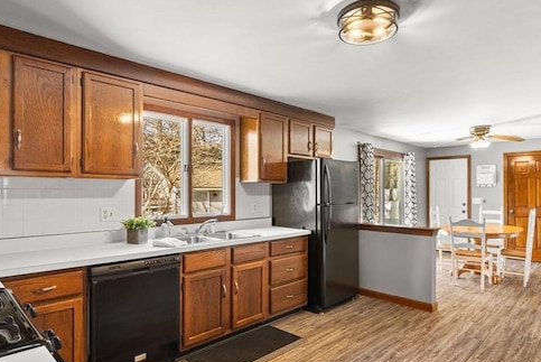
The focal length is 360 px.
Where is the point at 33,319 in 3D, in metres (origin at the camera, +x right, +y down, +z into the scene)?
(-1.34, 0.78, 2.02)

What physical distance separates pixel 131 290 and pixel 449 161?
6.87 m

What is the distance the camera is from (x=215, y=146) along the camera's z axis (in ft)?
12.5

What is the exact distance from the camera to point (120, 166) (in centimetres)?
268

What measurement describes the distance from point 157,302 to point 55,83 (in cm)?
162

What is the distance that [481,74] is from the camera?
2.97m

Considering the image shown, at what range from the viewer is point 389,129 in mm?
5485

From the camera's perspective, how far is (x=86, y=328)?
87.5 inches

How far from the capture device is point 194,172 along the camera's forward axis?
3599mm

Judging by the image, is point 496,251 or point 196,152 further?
point 496,251

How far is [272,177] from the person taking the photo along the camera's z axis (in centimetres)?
387

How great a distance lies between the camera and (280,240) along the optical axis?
3.52m

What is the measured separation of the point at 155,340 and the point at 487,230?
4.57m

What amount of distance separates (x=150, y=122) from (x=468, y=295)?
13.8 feet

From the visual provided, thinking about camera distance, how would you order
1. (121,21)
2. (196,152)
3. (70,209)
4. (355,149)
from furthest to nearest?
(355,149)
(196,152)
(70,209)
(121,21)

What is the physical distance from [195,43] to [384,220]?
5122 mm

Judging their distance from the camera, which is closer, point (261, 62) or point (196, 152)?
point (261, 62)

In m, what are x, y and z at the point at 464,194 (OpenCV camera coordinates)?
(3.93, 0.28, 7.08)

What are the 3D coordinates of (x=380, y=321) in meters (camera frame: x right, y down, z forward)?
(1.11, 1.41, 3.50)

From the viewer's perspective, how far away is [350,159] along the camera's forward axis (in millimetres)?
5569

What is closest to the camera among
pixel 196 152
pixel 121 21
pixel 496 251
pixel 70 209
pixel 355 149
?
pixel 121 21

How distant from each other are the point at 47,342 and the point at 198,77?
2.50 m

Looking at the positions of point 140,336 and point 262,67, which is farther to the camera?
point 262,67
